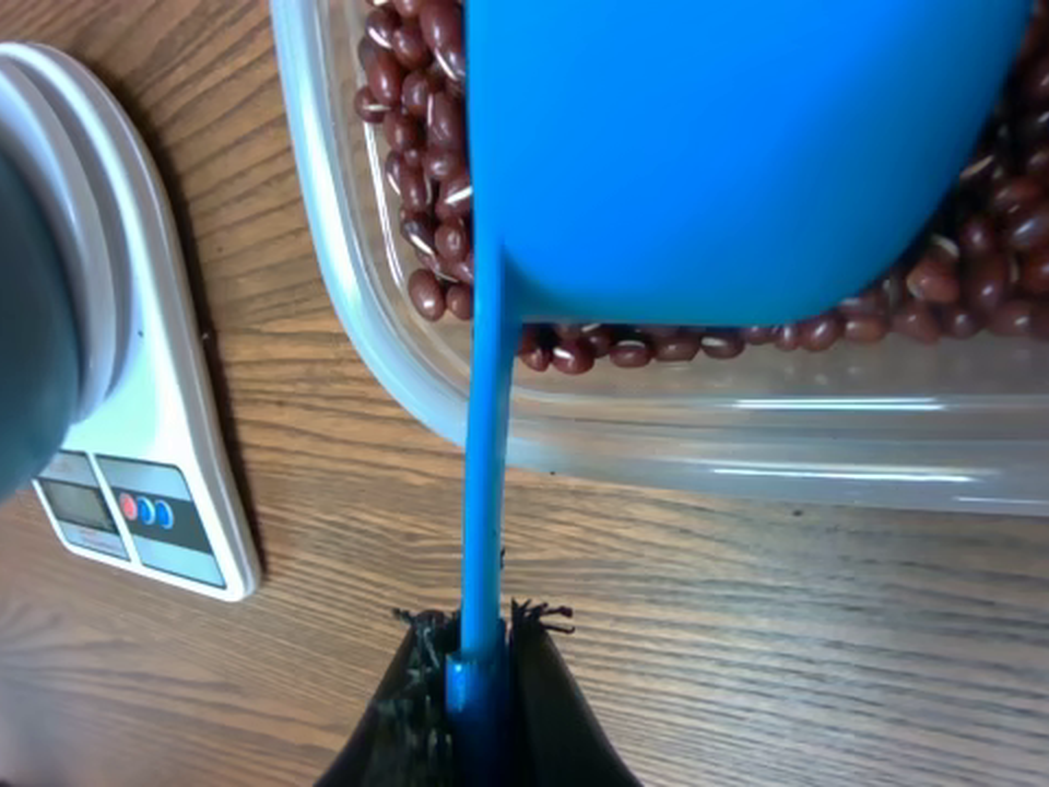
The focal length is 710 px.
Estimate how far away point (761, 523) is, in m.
0.165
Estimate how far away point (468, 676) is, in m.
0.071
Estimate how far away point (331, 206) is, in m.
0.114
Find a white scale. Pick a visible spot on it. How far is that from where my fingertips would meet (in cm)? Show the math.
Where the fingertips would meet: at (497, 650), depth ≈ 9.5 cm
White scale: at (138, 492), depth ≈ 29.0 cm
Forward = object depth - fingertip depth = 29.0 - 9.5 = 19.5 cm
Right of the fingertips ≈ -14.8 cm
Down from the fingertips ≈ 0.7 cm
Total distance = sqrt(forward^2 + right^2 + down^2) = sqrt(19.5^2 + (-14.8)^2 + 0.7^2) = 24.5 cm
